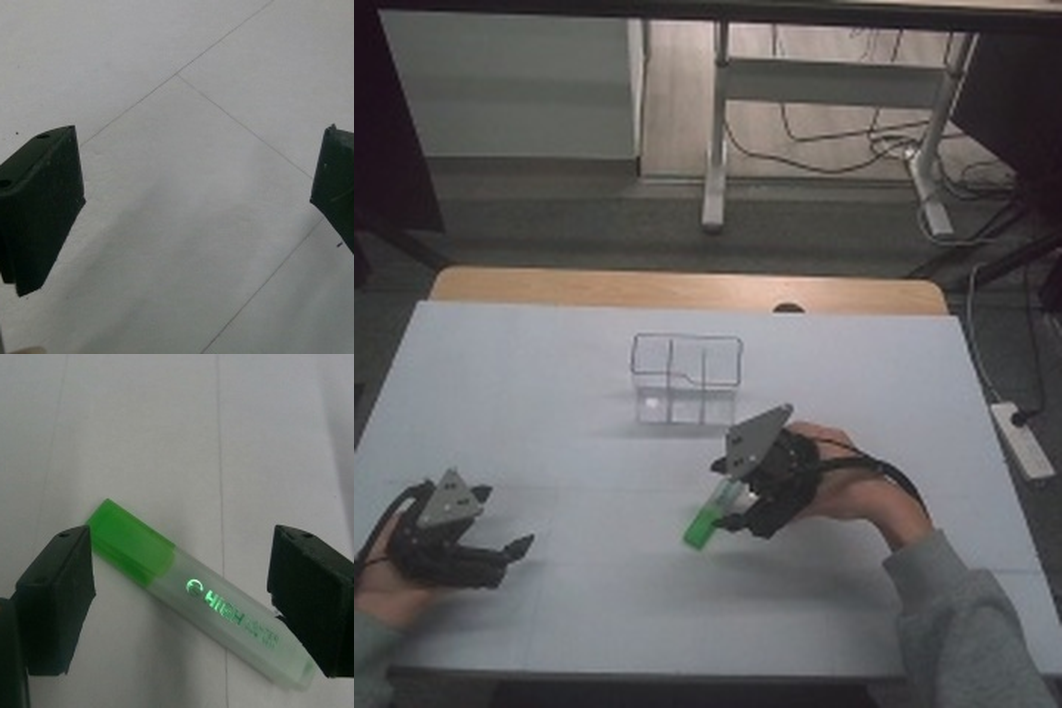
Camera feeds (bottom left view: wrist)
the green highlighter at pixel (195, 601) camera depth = 14.0 cm
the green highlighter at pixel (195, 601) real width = 2.3 cm
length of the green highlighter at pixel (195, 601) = 11.8 cm
